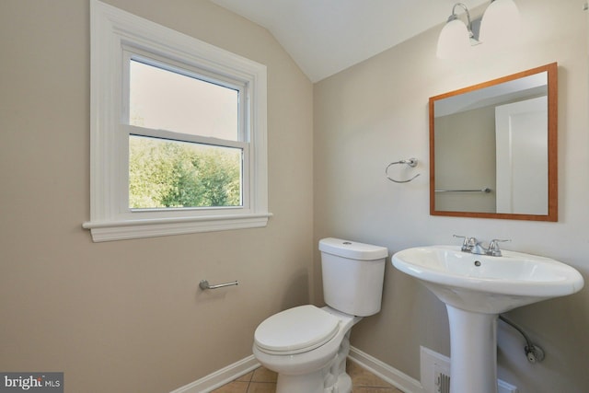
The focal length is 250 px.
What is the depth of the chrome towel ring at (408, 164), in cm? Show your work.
Edge pixels: (384, 173), (420, 173)
Real size ≈ 20.4 cm
Size in pixels = 420 − 384 = 36 px
Depth = focal length × real size ÷ size in pixels = 250 × 20.4 ÷ 36 = 141.7 cm
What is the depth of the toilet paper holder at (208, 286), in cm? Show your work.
Edge pixels: (198, 284), (238, 284)
Real size ≈ 22.7 cm
Size in pixels = 238 − 198 = 40 px
Depth = focal length × real size ÷ size in pixels = 250 × 22.7 ÷ 40 = 141.9 cm
